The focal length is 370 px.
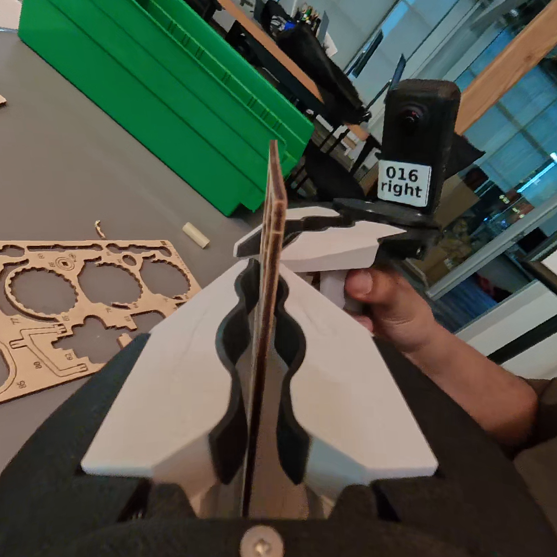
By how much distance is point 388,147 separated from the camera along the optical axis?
27.0cm

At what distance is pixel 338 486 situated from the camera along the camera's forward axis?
0.220ft

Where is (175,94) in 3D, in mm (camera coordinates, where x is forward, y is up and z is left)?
(350, 170, 97)

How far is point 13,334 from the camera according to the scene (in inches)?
6.64

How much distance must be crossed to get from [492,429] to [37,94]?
497mm

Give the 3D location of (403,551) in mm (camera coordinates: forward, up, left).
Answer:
(48, -37, -17)

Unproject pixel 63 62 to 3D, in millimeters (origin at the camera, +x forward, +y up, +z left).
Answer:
(363, 207, 208)

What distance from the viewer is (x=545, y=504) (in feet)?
0.752

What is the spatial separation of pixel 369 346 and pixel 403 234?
13.8 centimetres

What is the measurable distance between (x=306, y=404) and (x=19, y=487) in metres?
0.052

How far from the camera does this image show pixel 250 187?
37.6cm

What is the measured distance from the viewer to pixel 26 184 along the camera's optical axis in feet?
0.791

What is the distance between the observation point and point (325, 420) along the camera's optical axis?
0.072 m

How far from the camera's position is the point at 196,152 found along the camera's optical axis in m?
0.373

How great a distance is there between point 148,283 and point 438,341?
22.2cm

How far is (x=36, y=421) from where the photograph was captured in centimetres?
15.3
